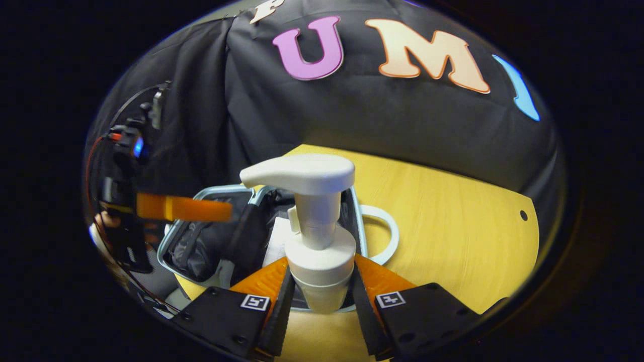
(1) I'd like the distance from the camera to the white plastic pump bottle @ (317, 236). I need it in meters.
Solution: around 0.086 meters
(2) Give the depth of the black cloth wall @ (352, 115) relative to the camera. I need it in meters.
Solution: around 0.528 meters
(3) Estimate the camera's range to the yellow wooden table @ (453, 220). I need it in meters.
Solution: around 0.306 meters
